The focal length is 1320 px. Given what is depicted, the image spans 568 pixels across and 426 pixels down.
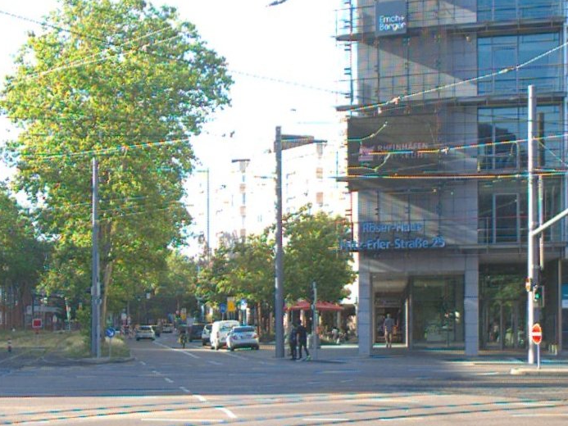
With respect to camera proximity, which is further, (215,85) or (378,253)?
(215,85)

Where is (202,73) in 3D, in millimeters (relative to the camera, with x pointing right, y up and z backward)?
(-4530, 7276, -73263)

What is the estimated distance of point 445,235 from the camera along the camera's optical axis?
6324cm

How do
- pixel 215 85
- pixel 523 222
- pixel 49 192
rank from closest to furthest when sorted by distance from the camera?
pixel 523 222 → pixel 49 192 → pixel 215 85

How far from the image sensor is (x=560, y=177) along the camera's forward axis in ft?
204

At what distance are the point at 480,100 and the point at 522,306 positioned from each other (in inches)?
447

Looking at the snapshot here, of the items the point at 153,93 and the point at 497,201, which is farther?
the point at 153,93

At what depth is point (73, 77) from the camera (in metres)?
66.2

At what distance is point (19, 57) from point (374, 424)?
5452cm

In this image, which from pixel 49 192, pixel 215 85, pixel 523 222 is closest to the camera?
pixel 523 222

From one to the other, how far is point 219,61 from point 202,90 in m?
6.92

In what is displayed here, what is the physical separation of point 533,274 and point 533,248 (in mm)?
1084

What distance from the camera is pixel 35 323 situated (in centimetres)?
7792

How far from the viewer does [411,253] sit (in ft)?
209

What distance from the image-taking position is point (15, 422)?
22.3 meters

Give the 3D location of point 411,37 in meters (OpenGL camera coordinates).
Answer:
(6.10, 8.00, -64.45)

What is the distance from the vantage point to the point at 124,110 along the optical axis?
6886 cm

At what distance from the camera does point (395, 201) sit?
64.2 metres

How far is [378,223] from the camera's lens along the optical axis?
64406 mm

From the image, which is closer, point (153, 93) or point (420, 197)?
point (420, 197)

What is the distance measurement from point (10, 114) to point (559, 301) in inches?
1301

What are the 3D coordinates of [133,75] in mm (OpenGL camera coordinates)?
(-7753, 6697, -68248)

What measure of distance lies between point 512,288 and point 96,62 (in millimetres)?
23723
